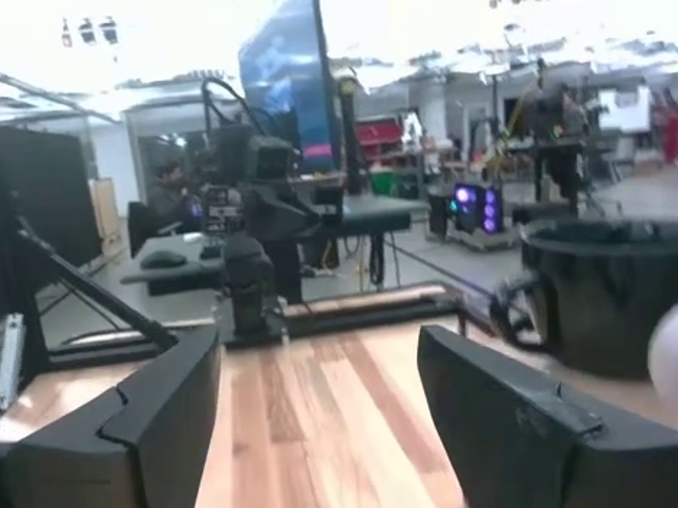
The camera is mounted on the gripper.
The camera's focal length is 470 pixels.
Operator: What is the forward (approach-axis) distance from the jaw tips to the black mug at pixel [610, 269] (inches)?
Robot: The black mug at pixel [610, 269] is 5.9 inches ahead.
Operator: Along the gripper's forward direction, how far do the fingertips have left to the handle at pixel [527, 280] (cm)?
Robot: 18.2 centimeters along the approach axis.
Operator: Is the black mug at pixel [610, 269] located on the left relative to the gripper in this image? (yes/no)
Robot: No.
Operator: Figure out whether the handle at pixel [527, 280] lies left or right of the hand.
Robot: Right for the handle at pixel [527, 280].
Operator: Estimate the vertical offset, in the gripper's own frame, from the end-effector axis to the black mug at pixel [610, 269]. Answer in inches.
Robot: The gripper's vertical error to the black mug at pixel [610, 269], expressed in its own frame, is 1.6 inches down.
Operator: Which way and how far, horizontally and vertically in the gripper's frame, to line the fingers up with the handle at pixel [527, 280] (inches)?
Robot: Aligning the claw with the handle at pixel [527, 280] in the gripper's own frame takes 6.0 inches right and 2.4 inches down.
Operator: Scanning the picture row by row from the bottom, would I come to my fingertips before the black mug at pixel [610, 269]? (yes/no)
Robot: Yes.
